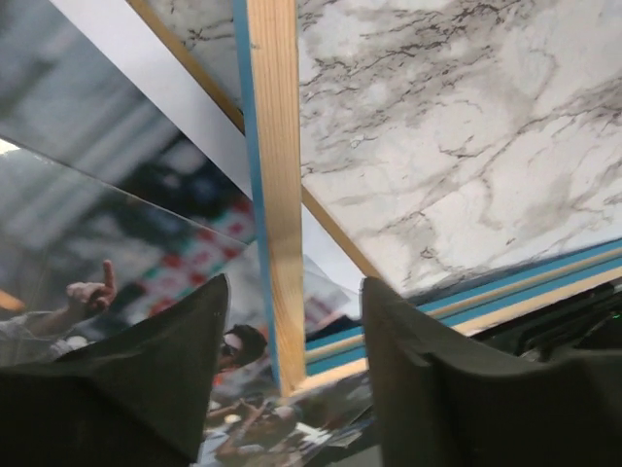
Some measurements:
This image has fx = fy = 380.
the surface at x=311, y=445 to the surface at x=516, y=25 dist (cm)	35
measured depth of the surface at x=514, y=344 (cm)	38
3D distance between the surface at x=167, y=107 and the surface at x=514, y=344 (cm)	38
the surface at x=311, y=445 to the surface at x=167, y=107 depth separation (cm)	21
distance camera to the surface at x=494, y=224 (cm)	25
